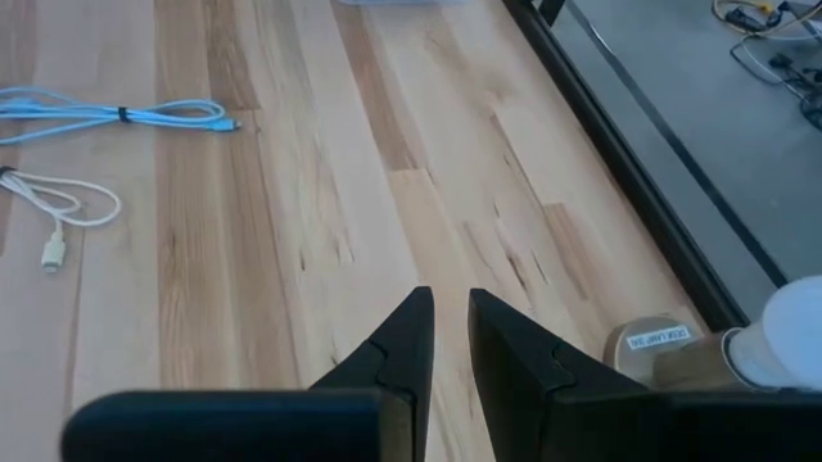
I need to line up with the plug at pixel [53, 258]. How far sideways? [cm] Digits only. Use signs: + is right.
-24.0
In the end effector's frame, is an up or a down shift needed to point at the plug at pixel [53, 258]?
down
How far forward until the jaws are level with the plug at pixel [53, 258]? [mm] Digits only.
147
